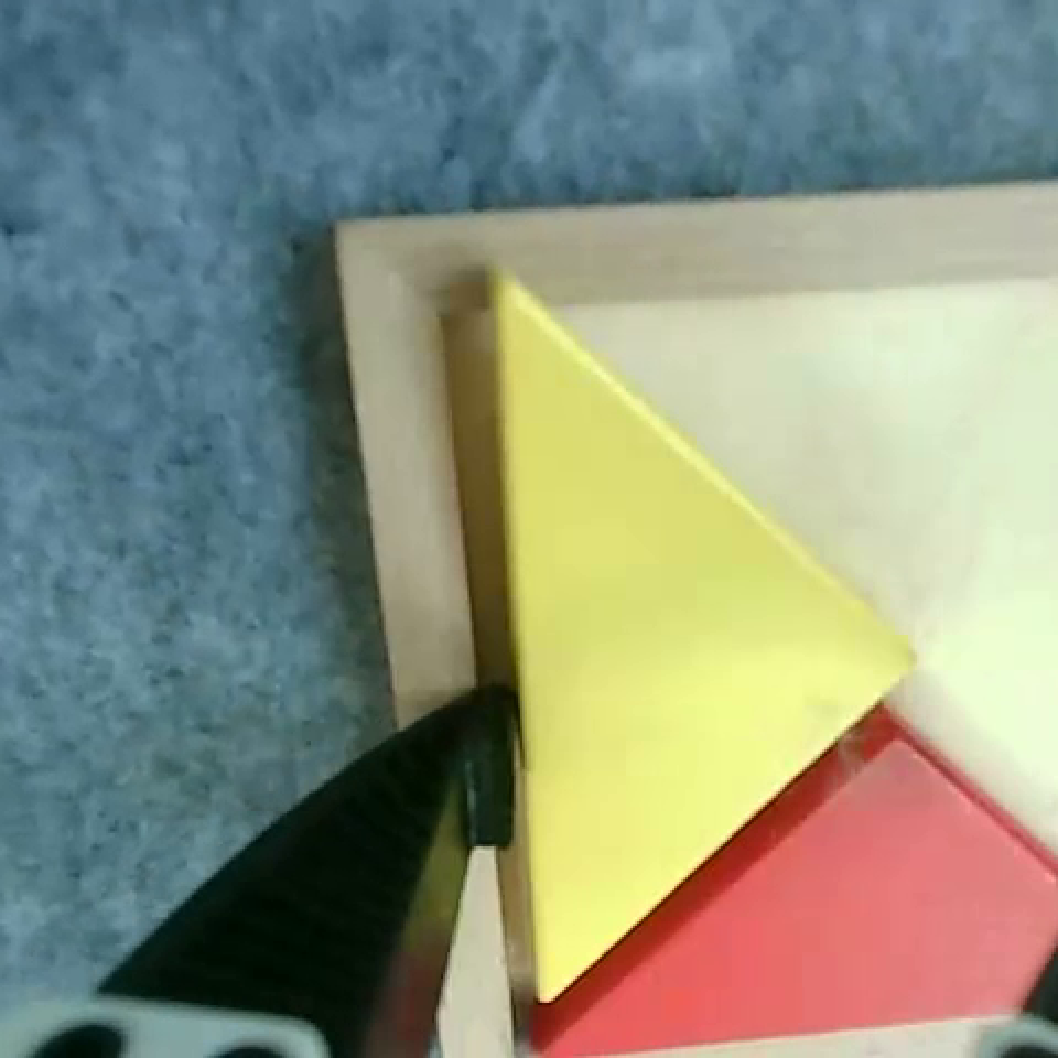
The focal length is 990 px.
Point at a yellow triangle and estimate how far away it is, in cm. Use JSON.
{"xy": [695, 660], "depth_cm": 11.2}
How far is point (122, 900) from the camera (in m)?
0.130
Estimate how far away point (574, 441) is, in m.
0.103
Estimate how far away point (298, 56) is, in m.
0.101
